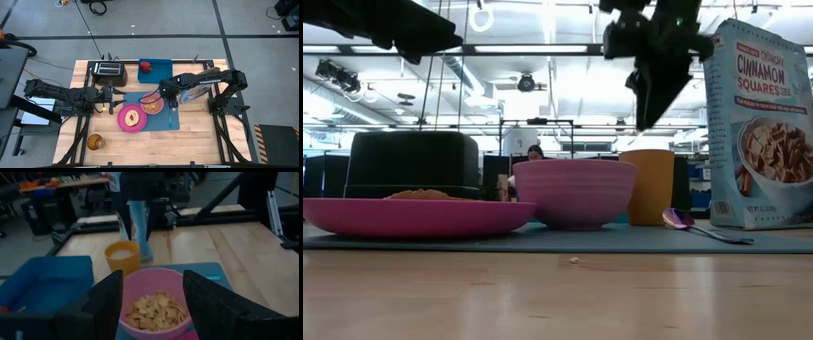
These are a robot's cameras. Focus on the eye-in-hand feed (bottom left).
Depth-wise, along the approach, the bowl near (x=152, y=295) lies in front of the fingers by 226 millimetres.
